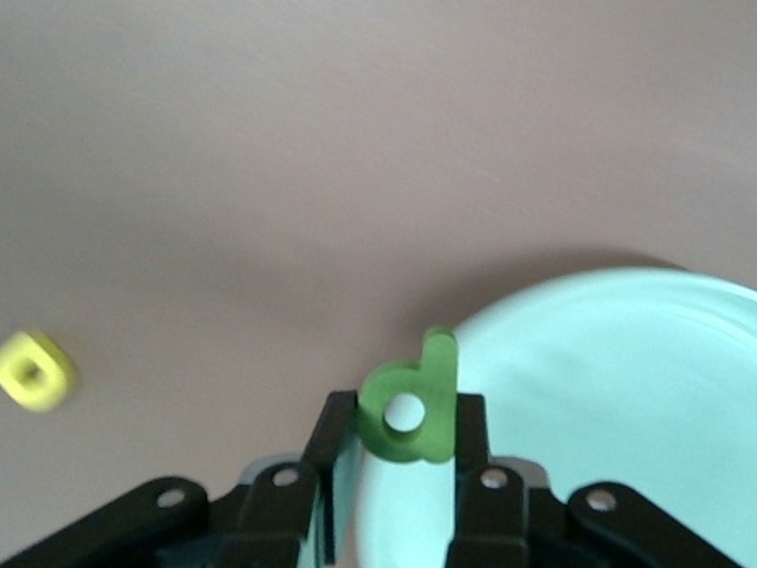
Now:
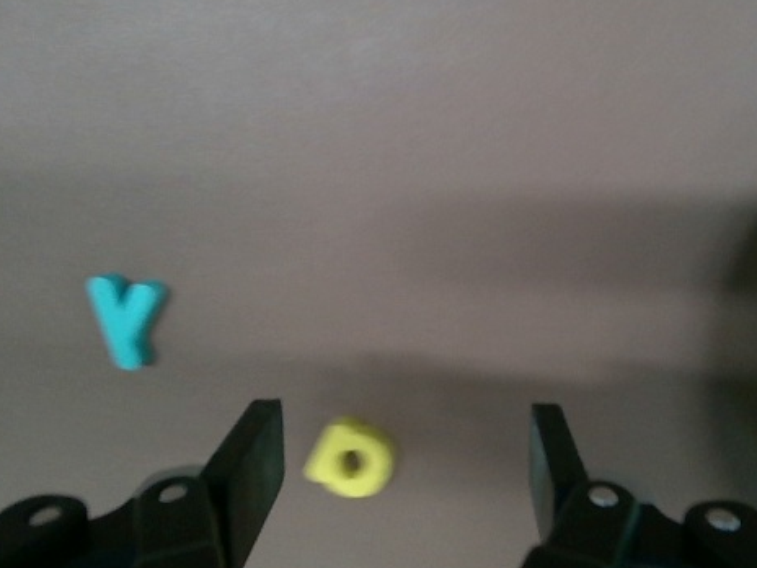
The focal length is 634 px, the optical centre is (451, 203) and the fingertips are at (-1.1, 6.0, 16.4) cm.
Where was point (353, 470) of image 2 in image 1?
[30, 381]
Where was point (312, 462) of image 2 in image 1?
out of view
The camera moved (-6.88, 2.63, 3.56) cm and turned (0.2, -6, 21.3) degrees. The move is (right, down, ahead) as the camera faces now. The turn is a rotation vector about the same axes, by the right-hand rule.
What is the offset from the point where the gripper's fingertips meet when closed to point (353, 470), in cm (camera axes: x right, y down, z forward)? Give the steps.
In image 1: (30, 381)
Lens distortion: small
Without the rotation = (30, 381) rotated by (-0.2, 6, -21.3) degrees = (204, 495)
Parallax in x = 204 − 353 = -149 px
Pixels from centre = 204 − 451 = -247 px
Depth = (focal length × move right − pixels from centre × move ahead) ÷ parallax = (634 × (-6.88) − (-247) × 3.56) ÷ (-149) = (-4361.92 − (-879.32)) ÷ (-149) = -3482.6 ÷ (-149) = 23.4 cm
Right of the camera = (x − centre x) × depth ÷ focal length = (353 − 451) × 23.4 ÷ 634 = -3.6 cm
Down from the camera = (y − centre y) × depth ÷ focal length = (470 − 203) × 23.4 ÷ 634 = 9.9 cm
Offset = (right, down, depth) − fingertips = (-3.6, 9.9, 23.4) − (-1.1, 6.0, 16.4) = (-2.5, 3.9, 7.0) cm
Between the fingers? no
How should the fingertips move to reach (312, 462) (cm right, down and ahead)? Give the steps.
In image 1: out of view, so can't triangulate
Depth by eye ≈ 23.0 cm
Right of the camera = (x − centre x) × depth ÷ focal length = (312 − 451) × 23.0 ÷ 634 = -5.0 cm
Down from the camera = (y − centre y) × depth ÷ focal length = (462 − 203) × 23.0 ÷ 634 = 9.4 cm
Offset = (right, down, depth) − fingertips = (-5.0, 9.4, 23.0) − (-1.1, 6.0, 16.4) = (-3.9, 3.4, 6.6) cm
Between the fingers? no
